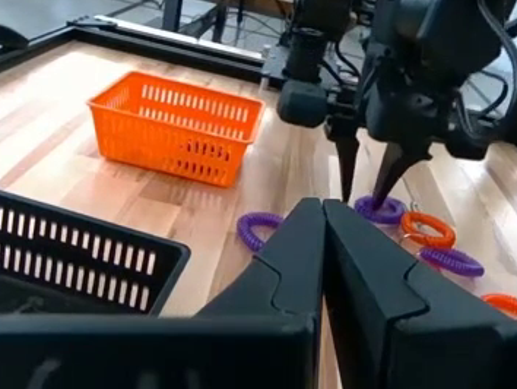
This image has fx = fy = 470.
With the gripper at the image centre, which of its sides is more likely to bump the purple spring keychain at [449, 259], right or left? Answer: right
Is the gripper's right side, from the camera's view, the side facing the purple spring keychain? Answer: yes
